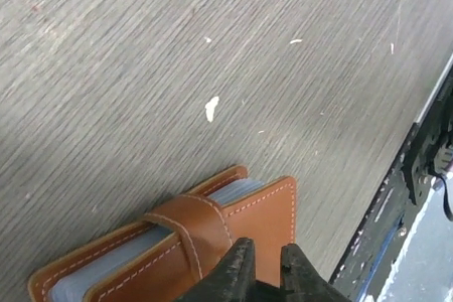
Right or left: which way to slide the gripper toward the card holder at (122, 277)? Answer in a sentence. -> In this image, the card holder at (122, 277) sits on the gripper's left.
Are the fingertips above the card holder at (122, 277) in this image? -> Yes.
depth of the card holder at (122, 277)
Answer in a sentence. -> The card holder at (122, 277) sits 5.2 inches from the camera.
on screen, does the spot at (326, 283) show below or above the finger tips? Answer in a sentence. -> The spot at (326, 283) appears below the finger tips in the frame.
